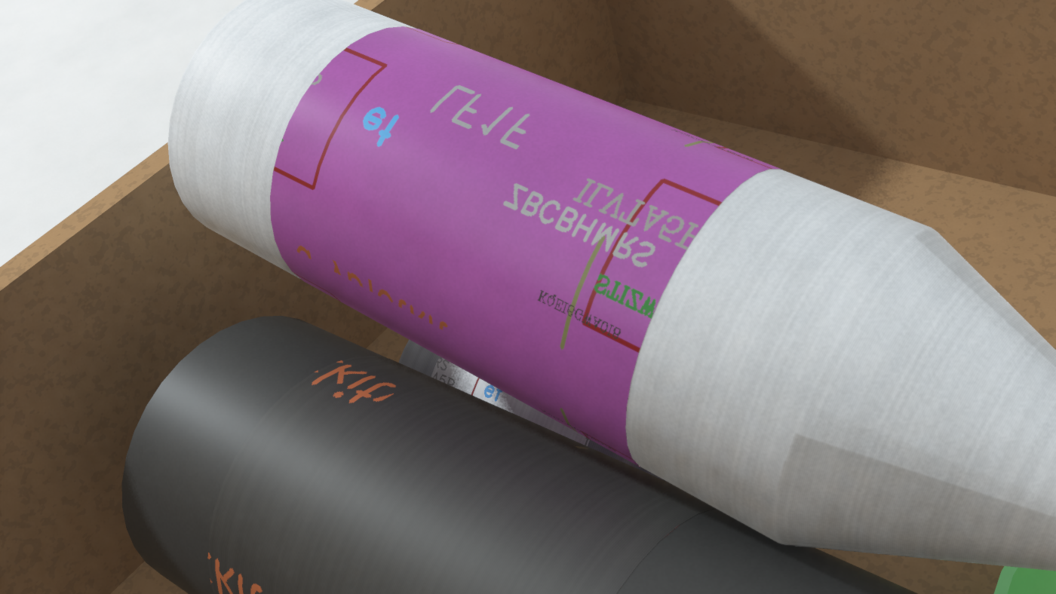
Operator: How far are point column 400, row 48 and point column 879, row 108 from each other?
(A) 0.066 meters (B) 0.035 meters (C) 0.125 meters (D) 0.238 meters
Robot: (D) 0.238 meters
Operator: closest to cam between point column 145, row 554 and point column 879, row 108?
(A) point column 879, row 108 (B) point column 145, row 554
Robot: (B) point column 145, row 554
Operator: Along the viewing direction, how far away is point column 701, row 131?
(A) 0.054 meters (B) 0.529 meters (C) 0.115 meters (D) 0.247 meters
Robot: (B) 0.529 meters
Operator: In terms of depth, which comes first from the camera: point column 821, row 460 or point column 326, row 362?
(A) point column 821, row 460 (B) point column 326, row 362
Robot: (A) point column 821, row 460
Operator: I need to know which is nearer the camera, point column 697, row 368 or point column 400, row 48.
(A) point column 697, row 368 (B) point column 400, row 48
Robot: (A) point column 697, row 368
Operator: I'm wondering how far point column 821, row 460 is from point column 697, row 368.
(A) 0.007 meters (B) 0.062 meters (C) 0.015 meters (D) 0.030 meters
Robot: (D) 0.030 meters
